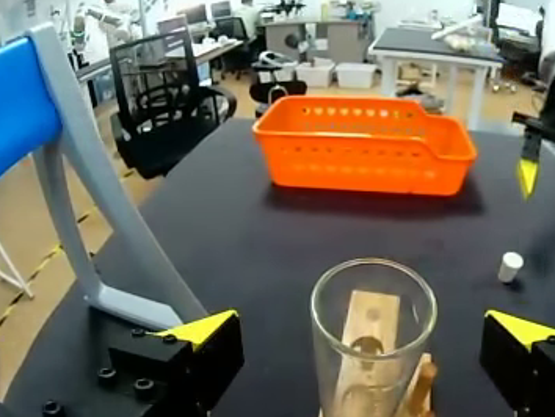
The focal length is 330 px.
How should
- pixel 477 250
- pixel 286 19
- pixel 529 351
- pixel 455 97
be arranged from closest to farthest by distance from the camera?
1. pixel 529 351
2. pixel 477 250
3. pixel 455 97
4. pixel 286 19

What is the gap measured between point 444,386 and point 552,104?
315mm

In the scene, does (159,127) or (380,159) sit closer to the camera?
(380,159)

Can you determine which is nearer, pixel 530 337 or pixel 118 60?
pixel 530 337

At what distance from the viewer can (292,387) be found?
0.236 metres

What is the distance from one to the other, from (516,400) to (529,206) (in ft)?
1.335

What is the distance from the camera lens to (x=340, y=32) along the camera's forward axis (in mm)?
3249

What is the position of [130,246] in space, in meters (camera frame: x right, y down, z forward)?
(-0.107, 0.028, 0.223)

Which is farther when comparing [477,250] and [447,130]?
[447,130]

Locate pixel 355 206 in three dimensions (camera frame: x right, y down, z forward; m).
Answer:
(0.098, -0.003, 0.415)

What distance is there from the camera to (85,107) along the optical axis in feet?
0.606

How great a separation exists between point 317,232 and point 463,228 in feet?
0.577

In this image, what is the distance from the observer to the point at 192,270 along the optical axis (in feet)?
1.177

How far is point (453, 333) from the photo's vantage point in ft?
0.807

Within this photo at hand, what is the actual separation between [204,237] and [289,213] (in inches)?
4.34

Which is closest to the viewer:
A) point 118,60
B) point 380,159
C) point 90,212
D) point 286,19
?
point 380,159

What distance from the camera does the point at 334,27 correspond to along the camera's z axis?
324.4cm

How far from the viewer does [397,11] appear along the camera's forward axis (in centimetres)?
403.4

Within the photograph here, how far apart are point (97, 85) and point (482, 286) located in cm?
530.2

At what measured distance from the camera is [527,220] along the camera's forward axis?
1.122 feet

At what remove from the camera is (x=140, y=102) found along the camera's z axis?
153.8 centimetres

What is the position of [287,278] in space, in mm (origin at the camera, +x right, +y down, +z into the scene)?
(9, 70, 333)

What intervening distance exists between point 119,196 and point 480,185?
451 mm
